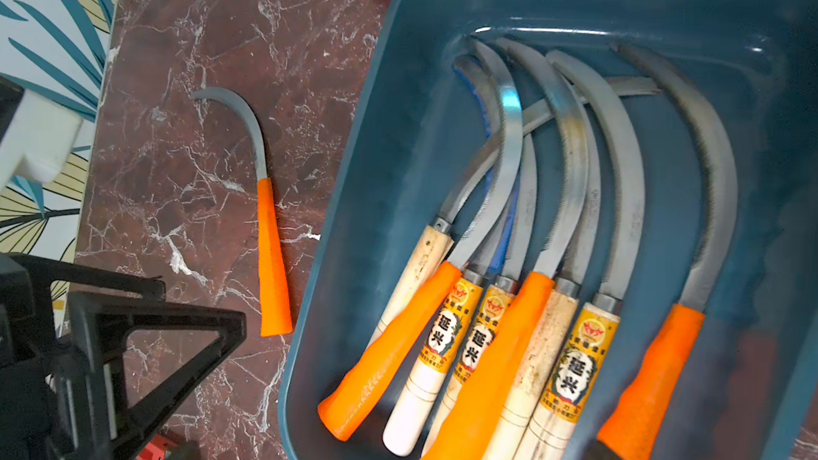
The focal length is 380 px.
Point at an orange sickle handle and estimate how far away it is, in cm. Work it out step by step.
Location: (344, 410)
Edges: (328, 429), (458, 269)
Size in the image = √((458 - 328)² + (429 - 269)²) = 206 px
Physical size ≈ 14.5 cm
Depth = focal length × physical size / size in the image = 380 × 14.5 / 206 = 26.7 cm
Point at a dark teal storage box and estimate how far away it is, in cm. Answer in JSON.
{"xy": [786, 8], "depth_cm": 19.5}
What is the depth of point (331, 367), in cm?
29.8
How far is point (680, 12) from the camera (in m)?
0.23
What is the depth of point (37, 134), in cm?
15.1
